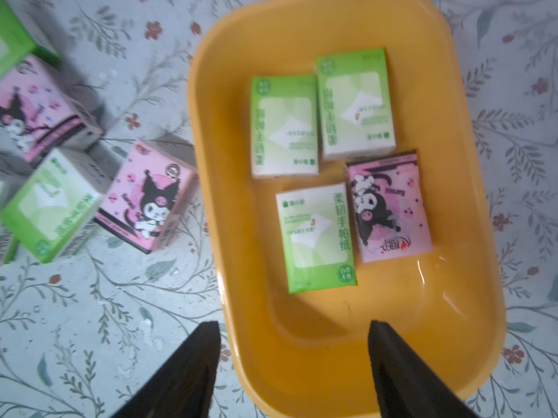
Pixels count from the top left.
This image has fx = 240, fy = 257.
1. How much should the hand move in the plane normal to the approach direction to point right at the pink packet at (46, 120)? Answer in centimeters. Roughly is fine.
left by 20, up by 6
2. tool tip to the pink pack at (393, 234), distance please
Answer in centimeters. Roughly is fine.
11
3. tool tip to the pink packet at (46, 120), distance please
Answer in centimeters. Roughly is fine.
25
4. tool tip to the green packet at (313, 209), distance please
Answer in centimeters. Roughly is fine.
9
